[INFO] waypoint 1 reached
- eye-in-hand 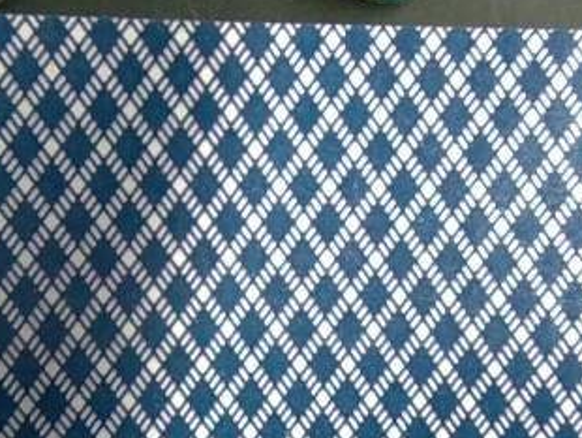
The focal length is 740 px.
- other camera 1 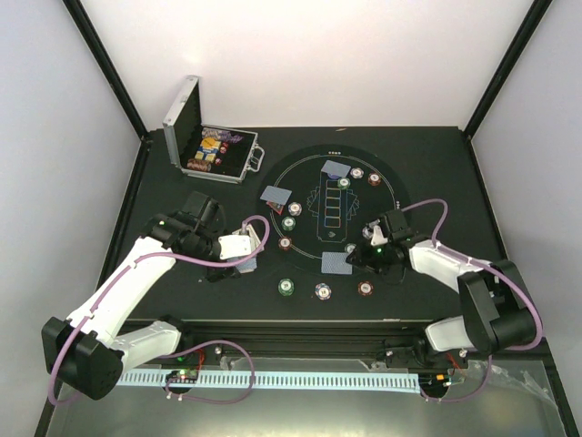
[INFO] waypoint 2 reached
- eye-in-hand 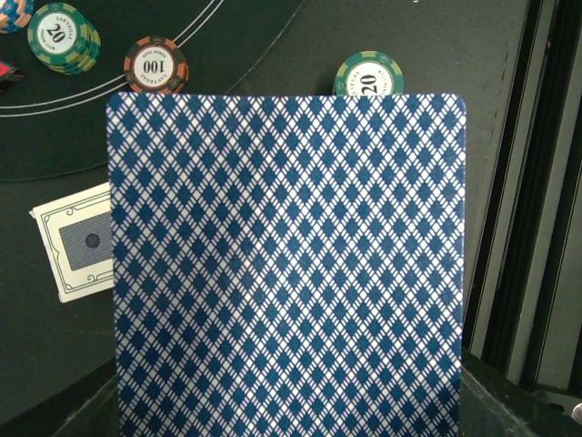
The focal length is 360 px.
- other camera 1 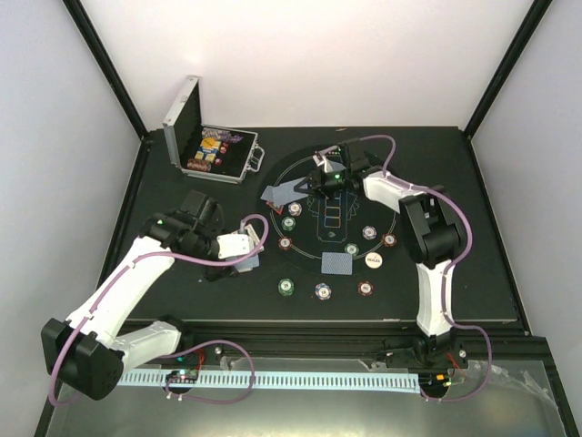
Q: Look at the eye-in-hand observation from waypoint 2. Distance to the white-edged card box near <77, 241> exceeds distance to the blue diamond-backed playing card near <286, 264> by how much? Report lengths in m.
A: Depth difference is 0.163m.
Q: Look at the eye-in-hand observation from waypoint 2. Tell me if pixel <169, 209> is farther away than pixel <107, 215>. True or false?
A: False
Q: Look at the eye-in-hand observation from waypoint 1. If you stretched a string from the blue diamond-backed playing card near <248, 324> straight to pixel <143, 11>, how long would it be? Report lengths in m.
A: I get 0.189m.
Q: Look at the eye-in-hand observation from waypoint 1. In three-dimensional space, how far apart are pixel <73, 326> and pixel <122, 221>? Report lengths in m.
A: My estimate is 0.010m.
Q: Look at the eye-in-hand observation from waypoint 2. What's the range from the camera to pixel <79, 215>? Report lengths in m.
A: That's 0.225m.
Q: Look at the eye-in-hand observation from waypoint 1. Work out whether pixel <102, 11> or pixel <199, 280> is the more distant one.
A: Pixel <102, 11>, it's more distant.
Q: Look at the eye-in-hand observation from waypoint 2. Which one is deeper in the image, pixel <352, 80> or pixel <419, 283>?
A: Pixel <352, 80>, it's more distant.
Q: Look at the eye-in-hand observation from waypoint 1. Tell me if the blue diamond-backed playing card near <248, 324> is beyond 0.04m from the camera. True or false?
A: True
